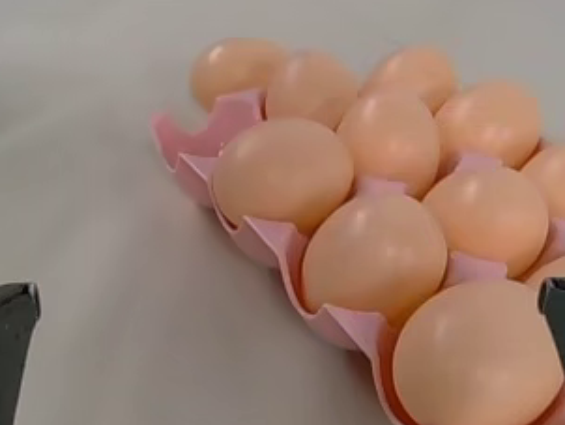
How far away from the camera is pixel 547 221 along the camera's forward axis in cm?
23.9

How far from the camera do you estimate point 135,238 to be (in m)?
0.274

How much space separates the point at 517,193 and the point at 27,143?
203 millimetres

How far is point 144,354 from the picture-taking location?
0.229 metres

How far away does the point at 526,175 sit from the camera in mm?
270

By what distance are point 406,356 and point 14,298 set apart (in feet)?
0.387

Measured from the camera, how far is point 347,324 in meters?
0.206

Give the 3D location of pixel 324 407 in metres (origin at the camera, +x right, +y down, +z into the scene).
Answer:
(0.013, 0.059, 0.220)

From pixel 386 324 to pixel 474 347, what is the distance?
0.104 feet

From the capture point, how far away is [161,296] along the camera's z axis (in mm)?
252

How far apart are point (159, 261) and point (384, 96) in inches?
4.02

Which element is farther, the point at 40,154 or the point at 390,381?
the point at 40,154

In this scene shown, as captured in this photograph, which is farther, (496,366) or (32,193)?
(32,193)

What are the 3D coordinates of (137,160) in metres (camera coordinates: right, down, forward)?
(-0.062, -0.022, 0.316)

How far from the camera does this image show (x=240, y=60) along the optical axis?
0.324 m

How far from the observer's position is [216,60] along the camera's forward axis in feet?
1.073

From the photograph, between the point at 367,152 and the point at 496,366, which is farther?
the point at 367,152

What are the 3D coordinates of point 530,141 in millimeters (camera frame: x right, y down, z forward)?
(96, -27, 292)

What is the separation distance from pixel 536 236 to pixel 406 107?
0.068m

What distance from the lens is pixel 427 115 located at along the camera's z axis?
0.274 metres

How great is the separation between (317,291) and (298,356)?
0.096 ft
